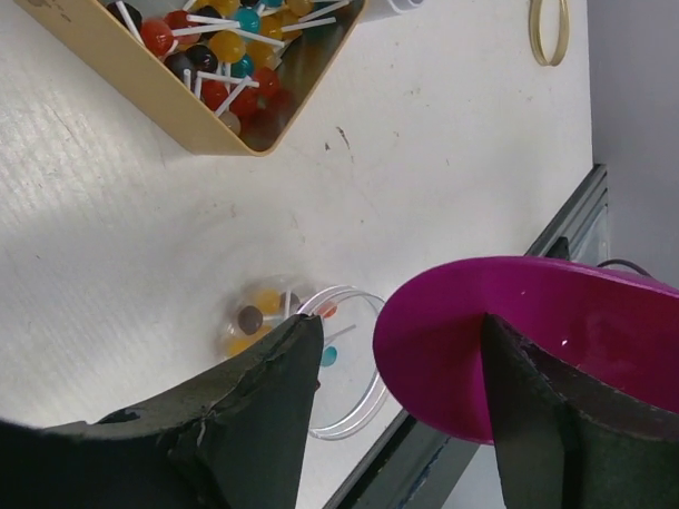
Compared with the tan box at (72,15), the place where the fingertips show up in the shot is lower.
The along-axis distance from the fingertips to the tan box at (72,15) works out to 8.9 cm.
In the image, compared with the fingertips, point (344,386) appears lower.
